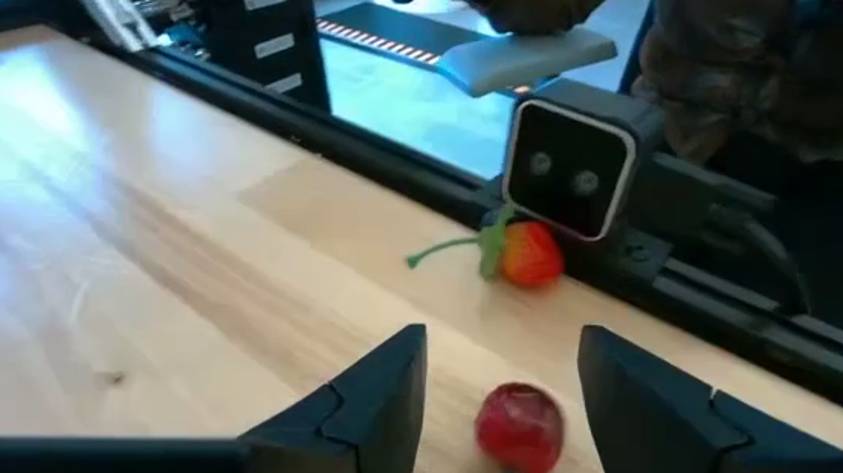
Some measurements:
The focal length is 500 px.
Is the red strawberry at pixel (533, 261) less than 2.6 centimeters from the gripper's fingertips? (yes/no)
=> no
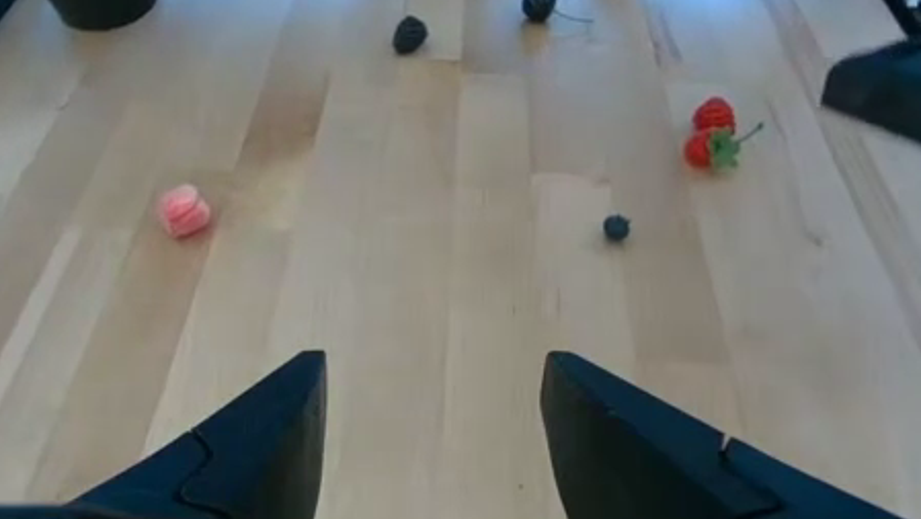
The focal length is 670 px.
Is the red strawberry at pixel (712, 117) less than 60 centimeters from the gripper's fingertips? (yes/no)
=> yes
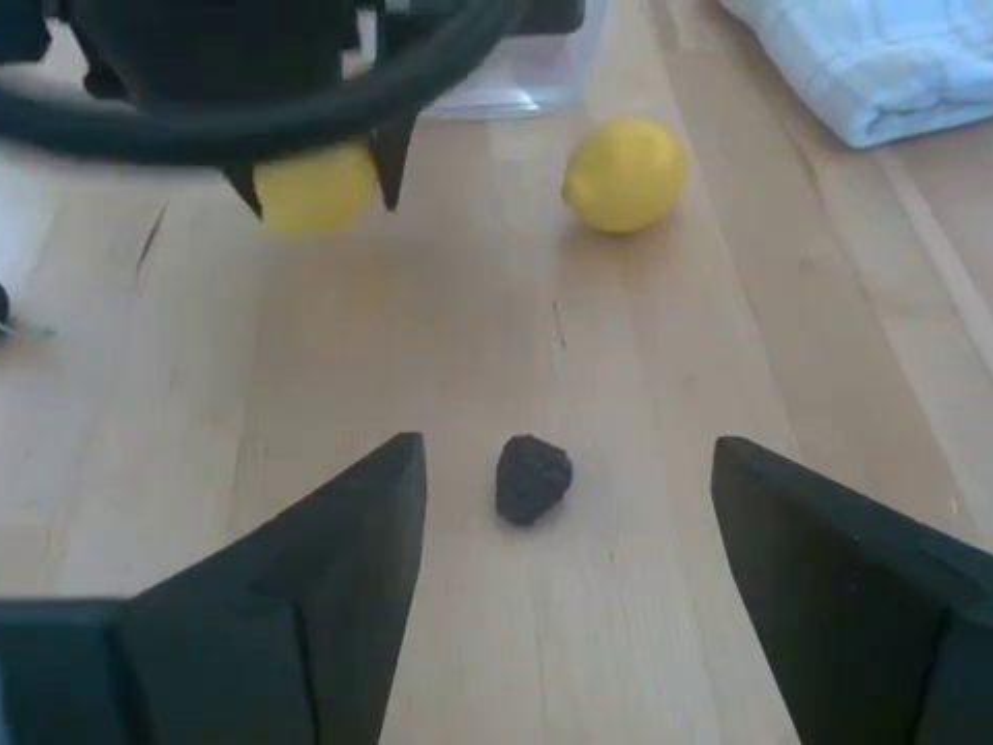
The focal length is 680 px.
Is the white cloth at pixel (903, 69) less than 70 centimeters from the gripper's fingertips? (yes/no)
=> yes
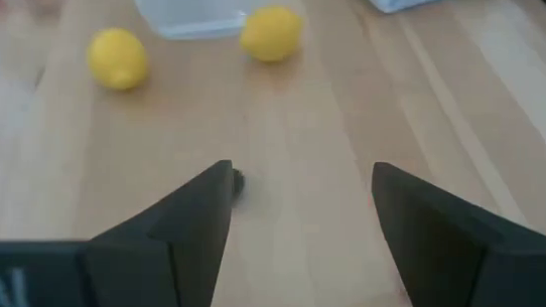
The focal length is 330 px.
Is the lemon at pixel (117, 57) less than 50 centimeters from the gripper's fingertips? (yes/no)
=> yes
